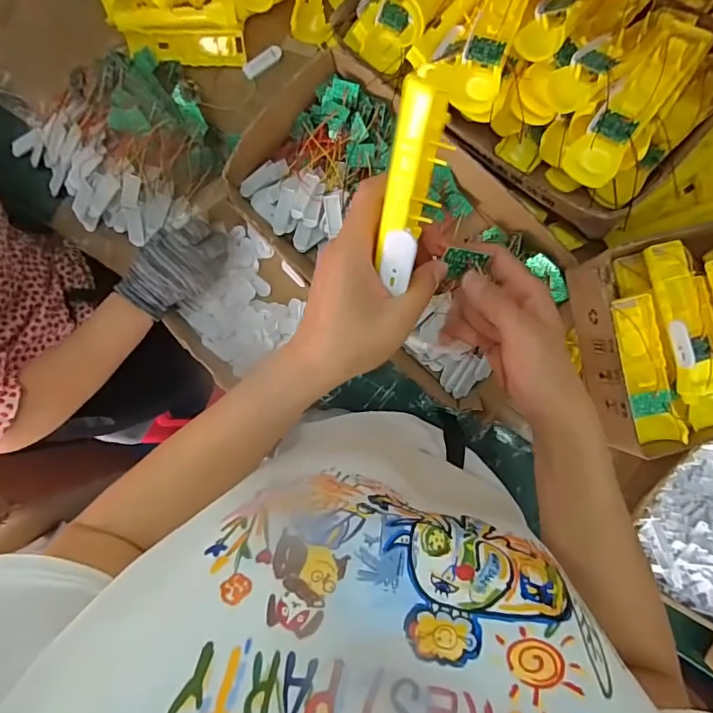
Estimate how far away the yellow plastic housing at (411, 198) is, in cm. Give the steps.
Edge pixels: (428, 83), (391, 293)
Real size ≈ 12.3 cm
Size in the image = sqrt((428 - 391)^2 + (293 - 83)^2) = 213 px
Focal length ≈ 480 px
Depth = focal length * real size / size in the image = 480 * 12.3 / 213 = 27.7 cm
